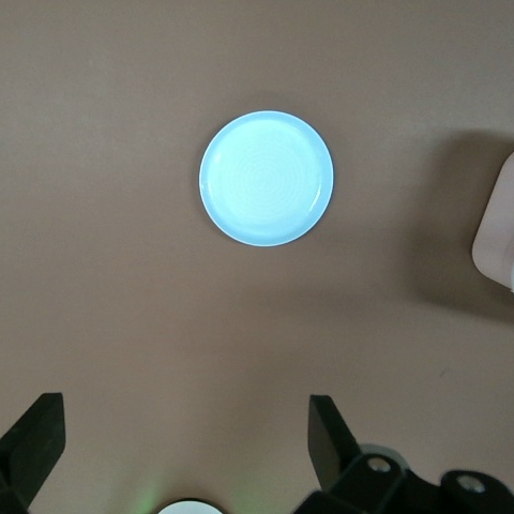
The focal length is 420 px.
> The light blue plate width? Roughly is fine. Say it as you would aloud.
Eighteen centimetres
> How far is the light blue plate from me, looking through this camera? Roughly is fine. Say it as you would aloud.
Fifty-eight centimetres
